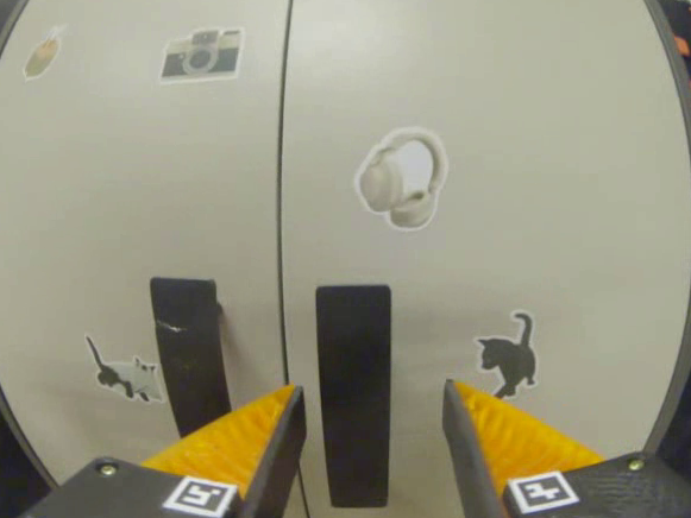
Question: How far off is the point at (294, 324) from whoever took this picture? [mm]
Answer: The depth is 185 millimeters.

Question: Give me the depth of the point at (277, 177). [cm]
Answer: Roughly 18.0 centimeters from the viewpoint.

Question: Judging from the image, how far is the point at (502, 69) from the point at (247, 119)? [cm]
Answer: It comes to 14.1 centimeters.

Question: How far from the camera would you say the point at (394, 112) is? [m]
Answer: I'd estimate 0.175 meters.

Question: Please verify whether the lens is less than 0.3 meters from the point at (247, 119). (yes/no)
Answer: Yes

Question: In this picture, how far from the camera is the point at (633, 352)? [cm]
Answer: Estimated at 18.3 centimeters.

